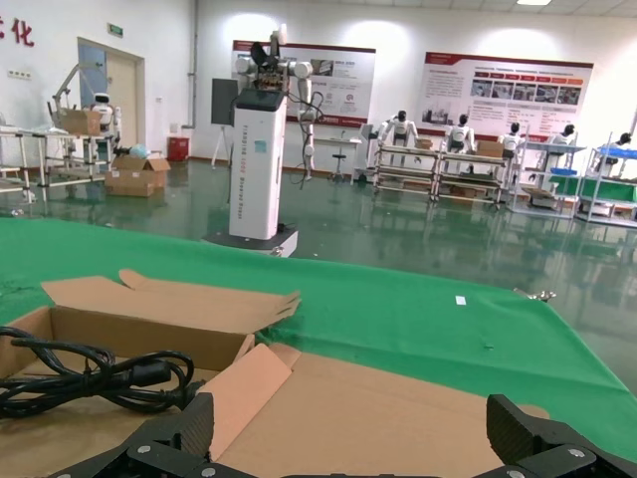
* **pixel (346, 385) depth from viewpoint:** 43 cm
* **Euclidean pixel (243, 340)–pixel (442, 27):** 677 cm
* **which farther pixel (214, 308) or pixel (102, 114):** pixel (102, 114)
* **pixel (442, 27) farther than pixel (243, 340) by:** 551 cm
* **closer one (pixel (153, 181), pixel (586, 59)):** pixel (153, 181)
